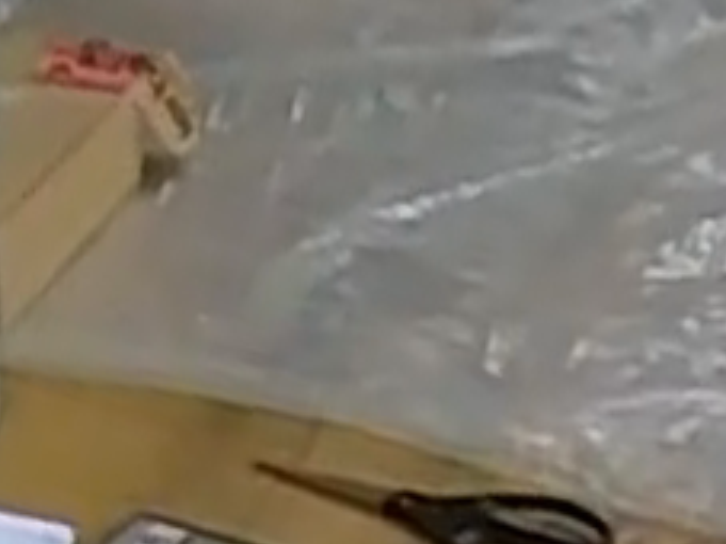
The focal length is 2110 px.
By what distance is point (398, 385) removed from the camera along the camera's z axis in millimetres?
1219

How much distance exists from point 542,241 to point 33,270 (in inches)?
14.54

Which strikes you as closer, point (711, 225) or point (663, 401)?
point (663, 401)

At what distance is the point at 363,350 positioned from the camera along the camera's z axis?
4.124 ft

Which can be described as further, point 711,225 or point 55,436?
point 711,225

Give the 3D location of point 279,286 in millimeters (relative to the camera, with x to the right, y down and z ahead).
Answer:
(-51, 9, 1303)

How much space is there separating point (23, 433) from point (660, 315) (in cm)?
37.9

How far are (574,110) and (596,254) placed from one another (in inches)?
7.53

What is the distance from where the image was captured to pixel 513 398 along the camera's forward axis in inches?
46.96

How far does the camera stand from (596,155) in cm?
143.7

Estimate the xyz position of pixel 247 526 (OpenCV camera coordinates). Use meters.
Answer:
(-0.060, 0.132, 1.108)

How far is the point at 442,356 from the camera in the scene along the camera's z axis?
1.244m

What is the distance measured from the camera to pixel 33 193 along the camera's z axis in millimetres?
1451

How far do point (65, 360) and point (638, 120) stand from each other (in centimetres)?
43.9

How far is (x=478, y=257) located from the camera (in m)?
1.356

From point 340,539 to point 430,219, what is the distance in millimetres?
344

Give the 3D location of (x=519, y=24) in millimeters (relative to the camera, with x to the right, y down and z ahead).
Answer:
(119, -189, 1628)

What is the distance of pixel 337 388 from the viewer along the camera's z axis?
122.2cm

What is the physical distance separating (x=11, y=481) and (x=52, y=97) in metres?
0.339

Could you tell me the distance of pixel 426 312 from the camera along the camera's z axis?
1.288m
